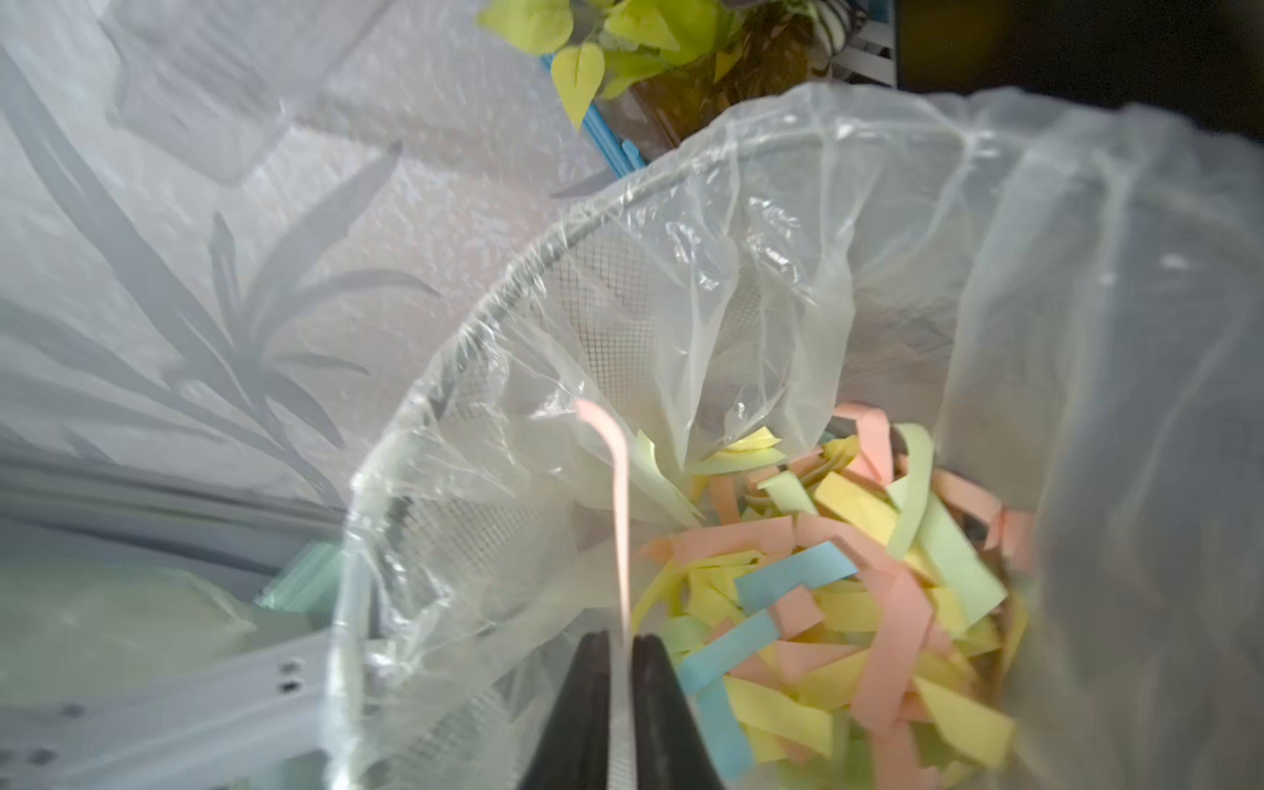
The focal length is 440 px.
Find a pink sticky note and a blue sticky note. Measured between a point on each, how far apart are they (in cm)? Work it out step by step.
Pink sticky note: at (910, 613), depth ≈ 22.9 cm
Blue sticky note: at (818, 566), depth ≈ 25.4 cm
Difference across the image ≈ 3.9 cm
Depth difference = 25.4 - 22.9 = 2.5 cm
Total distance = √(difference across the image² + depth difference²) = √(3.9² + 2.5²) = 4.6 cm
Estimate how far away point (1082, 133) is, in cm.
8.8
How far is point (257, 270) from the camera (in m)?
0.403
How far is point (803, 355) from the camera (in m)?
0.205
